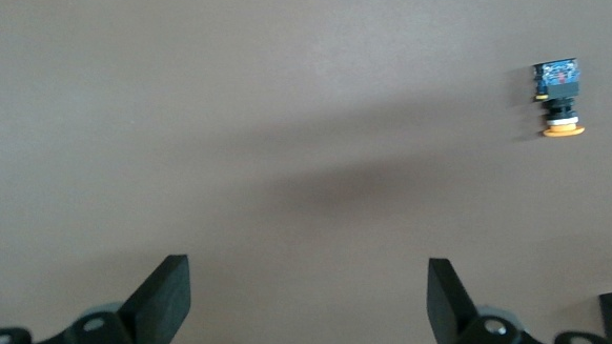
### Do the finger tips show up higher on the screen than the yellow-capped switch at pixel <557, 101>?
Nope.

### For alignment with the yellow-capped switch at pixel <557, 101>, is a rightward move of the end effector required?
Yep.

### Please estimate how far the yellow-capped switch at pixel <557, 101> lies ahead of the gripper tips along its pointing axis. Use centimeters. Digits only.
26.6

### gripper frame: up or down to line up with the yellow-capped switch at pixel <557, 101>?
up

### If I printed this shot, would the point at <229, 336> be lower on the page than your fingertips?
Yep.

